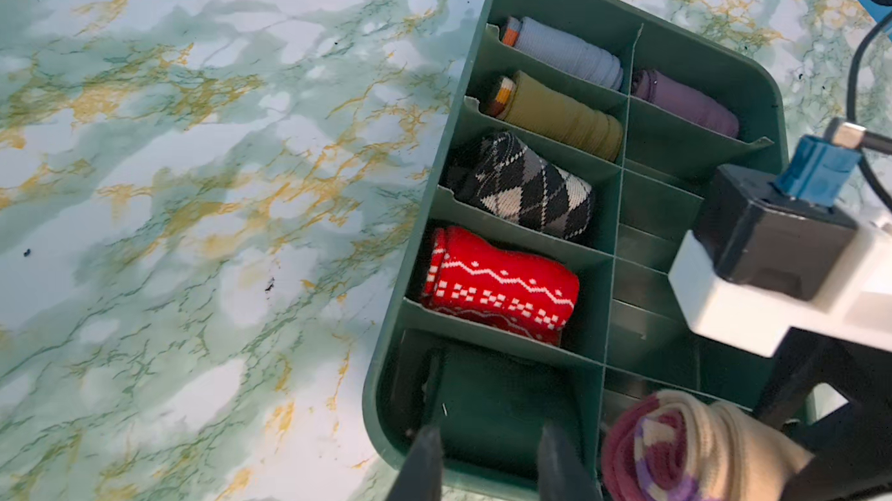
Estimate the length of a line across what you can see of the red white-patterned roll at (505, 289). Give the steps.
Real size ≈ 8.9 cm
Edges: (427, 262), (573, 313)
Apparent size = √((573 - 427)² + (313 - 262)²) = 155 px
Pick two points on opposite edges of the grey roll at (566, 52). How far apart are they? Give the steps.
Real size ≈ 9.6 cm
Edges: (503, 25), (622, 76)
Apparent size = √((622 - 503)² + (76 - 25)²) = 129 px
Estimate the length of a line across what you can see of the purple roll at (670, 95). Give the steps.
Real size ≈ 9.4 cm
Edges: (632, 77), (739, 128)
Apparent size = √((739 - 632)² + (128 - 77)²) = 119 px
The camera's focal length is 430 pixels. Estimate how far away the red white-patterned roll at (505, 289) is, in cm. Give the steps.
Depth = focal length × real size / apparent size = 430 × 8.9 / 155 = 24.7 cm
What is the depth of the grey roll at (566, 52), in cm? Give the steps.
Depth = focal length × real size / apparent size = 430 × 9.6 / 129 = 32.0 cm
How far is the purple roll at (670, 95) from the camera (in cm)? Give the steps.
Depth = focal length × real size / apparent size = 430 × 9.4 / 119 = 34.0 cm
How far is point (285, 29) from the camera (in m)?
0.338
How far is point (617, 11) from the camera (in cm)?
32.6
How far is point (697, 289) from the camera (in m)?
0.139
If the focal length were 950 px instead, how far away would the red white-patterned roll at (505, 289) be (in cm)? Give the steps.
Depth = focal length × real size / apparent size = 950 × 8.9 / 155 = 54.5 cm
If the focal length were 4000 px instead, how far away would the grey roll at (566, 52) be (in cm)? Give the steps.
Depth = focal length × real size / apparent size = 4000 × 9.6 / 129 = 297.7 cm
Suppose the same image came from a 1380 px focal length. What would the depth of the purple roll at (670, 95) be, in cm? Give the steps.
Depth = focal length × real size / apparent size = 1380 × 9.4 / 119 = 109.0 cm
